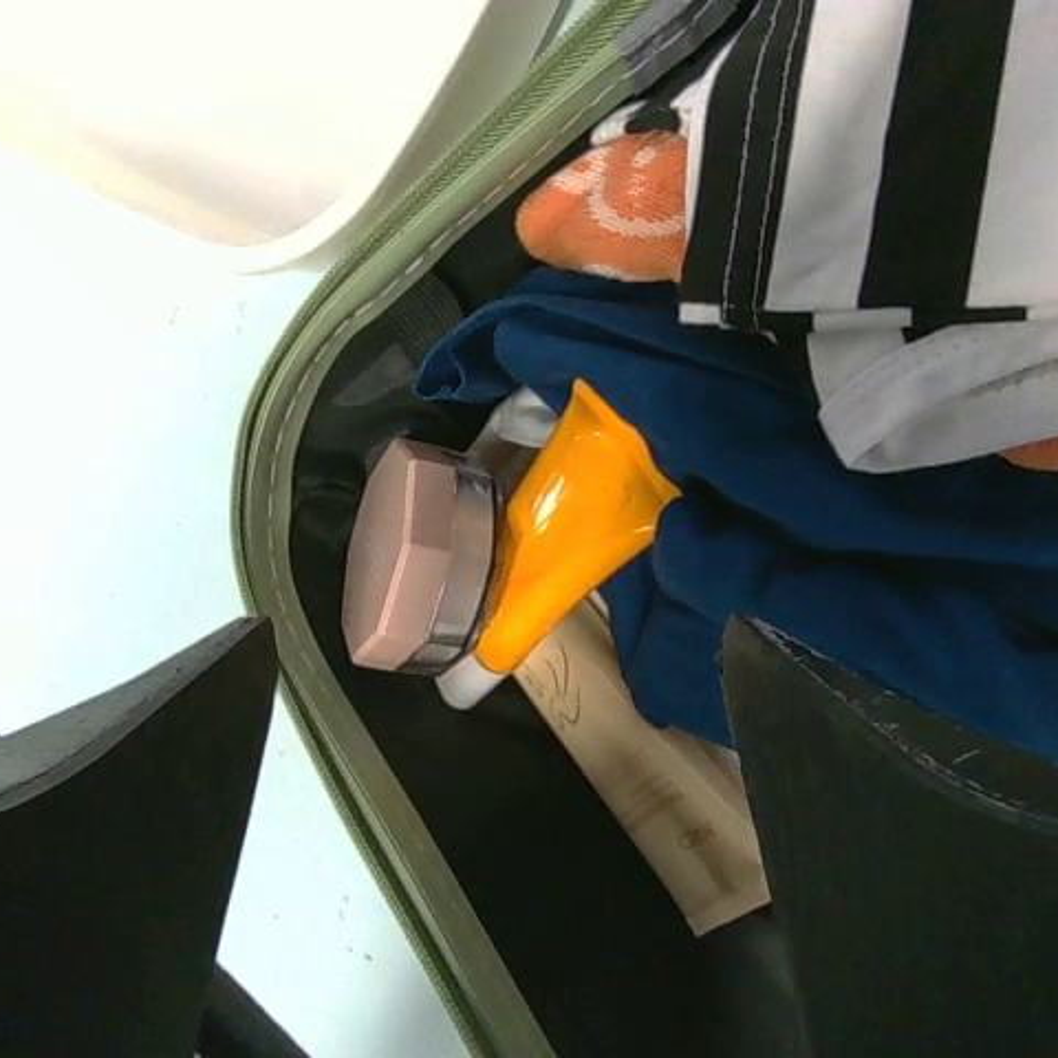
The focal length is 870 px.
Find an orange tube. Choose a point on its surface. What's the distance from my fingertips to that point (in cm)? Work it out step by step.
Where the fingertips would meet: pixel (496, 632), depth ≈ 14.9 cm
Orange tube: pixel (594, 494), depth ≈ 22.4 cm
Ahead = object depth - fingertip depth = 22.4 - 14.9 = 7.5 cm
Right of the fingertips ≈ 2.5 cm
Down from the fingertips ≈ -2.7 cm
Total distance = √(ahead² + right² + down²) = √(7.5² + 2.5² + (-2.7)²) = 8.4 cm
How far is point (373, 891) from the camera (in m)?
0.36
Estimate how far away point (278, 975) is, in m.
0.38
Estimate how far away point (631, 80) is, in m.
0.22
